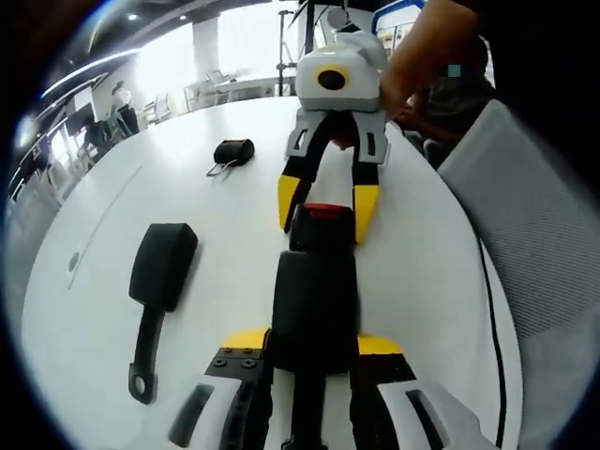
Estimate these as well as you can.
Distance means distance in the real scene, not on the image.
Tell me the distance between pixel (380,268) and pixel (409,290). 31 millimetres
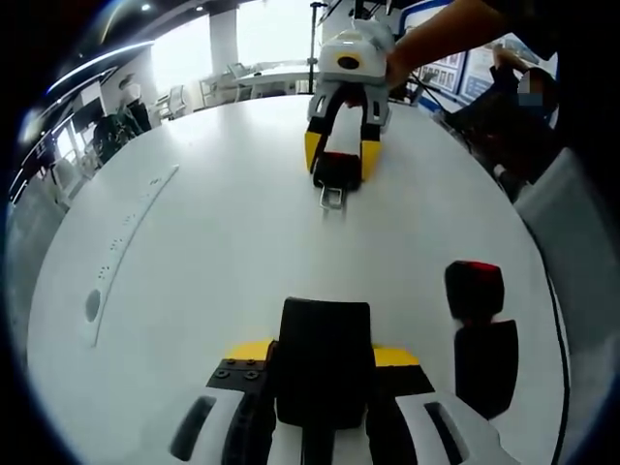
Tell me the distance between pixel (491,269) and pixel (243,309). 196 millimetres
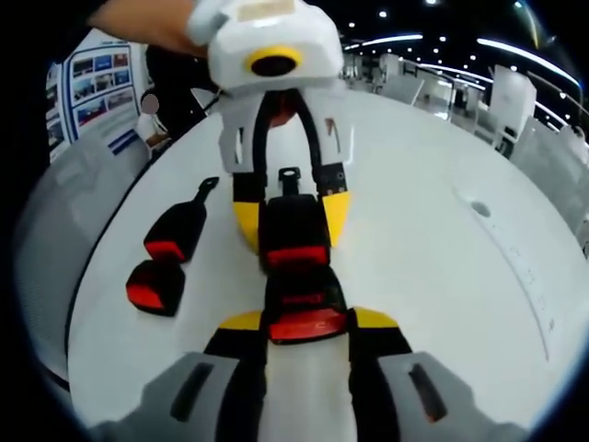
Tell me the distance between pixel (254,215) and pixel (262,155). 46 millimetres
